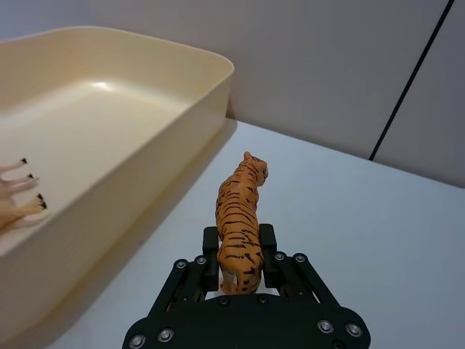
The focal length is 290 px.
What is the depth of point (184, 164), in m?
0.293
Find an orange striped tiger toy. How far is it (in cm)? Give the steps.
Position in the image: (239, 219)
Edges: (216, 221), (259, 224)
Apparent size = √((259 - 216)² + (224 - 221)²) = 43 px
Actual size ≈ 2.5 cm
Depth = focal length · actual size / apparent size = 290 · 2.5 / 43 = 16.9 cm
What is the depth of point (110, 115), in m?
0.371
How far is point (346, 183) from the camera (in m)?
0.324
